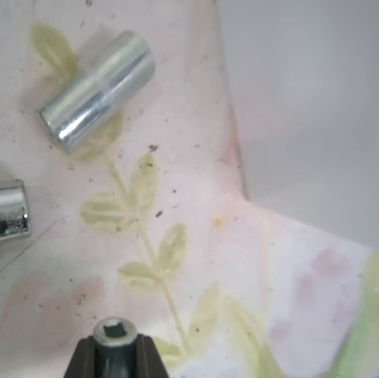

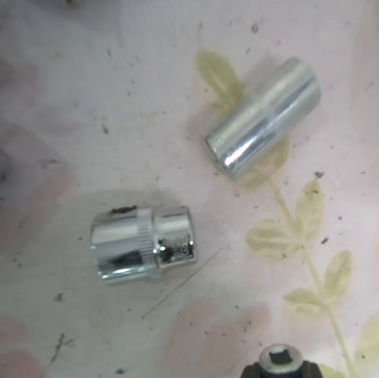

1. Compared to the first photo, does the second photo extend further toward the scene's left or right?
Left.
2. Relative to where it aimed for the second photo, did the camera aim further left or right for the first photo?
Right.
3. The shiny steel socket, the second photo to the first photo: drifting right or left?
Left.
